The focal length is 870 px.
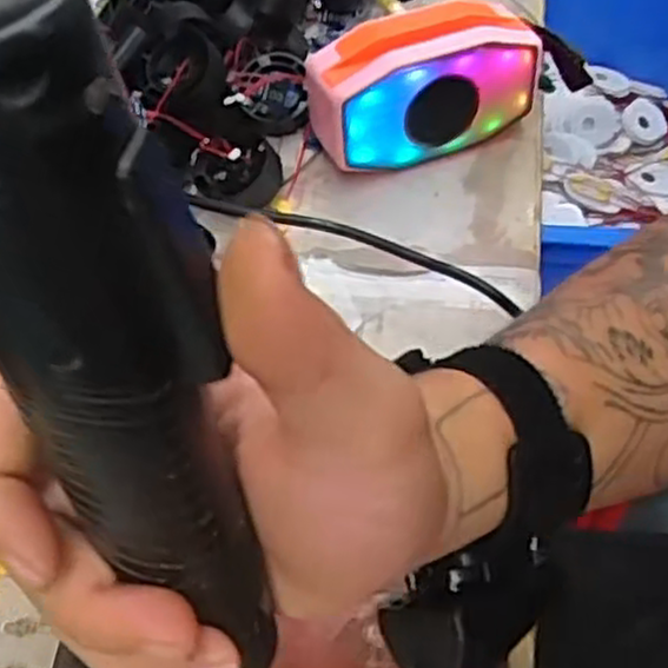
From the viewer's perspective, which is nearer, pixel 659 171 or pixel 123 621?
pixel 123 621

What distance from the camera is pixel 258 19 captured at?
647mm

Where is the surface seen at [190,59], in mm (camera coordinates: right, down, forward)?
(-92, -176, 547)

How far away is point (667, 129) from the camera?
0.918 meters

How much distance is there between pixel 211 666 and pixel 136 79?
44.4 centimetres

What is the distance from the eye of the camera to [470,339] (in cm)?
48.4

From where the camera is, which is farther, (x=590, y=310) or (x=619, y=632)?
(x=619, y=632)

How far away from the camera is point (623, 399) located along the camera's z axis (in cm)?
27.9

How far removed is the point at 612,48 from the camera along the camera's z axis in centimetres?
92.3

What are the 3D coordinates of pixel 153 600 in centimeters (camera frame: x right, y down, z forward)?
(-4.0, 5.9, 19.7)

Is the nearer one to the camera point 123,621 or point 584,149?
point 123,621

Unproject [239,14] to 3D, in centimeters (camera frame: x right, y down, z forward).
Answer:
(-7.0, -23.9, 63.6)

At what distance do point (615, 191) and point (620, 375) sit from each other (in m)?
0.597

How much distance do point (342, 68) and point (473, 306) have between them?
0.167m

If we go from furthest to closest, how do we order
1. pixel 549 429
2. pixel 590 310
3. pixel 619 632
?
pixel 619 632 → pixel 590 310 → pixel 549 429

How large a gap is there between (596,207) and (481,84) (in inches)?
11.93

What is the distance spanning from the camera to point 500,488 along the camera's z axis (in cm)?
25.3

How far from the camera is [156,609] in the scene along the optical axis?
0.196 meters

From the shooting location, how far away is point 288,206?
0.553 metres

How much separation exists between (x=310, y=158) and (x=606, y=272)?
0.311 metres

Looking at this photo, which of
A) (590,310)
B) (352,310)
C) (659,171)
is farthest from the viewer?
(659,171)

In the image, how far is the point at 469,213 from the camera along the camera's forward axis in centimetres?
54.1

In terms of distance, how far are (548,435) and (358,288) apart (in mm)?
258
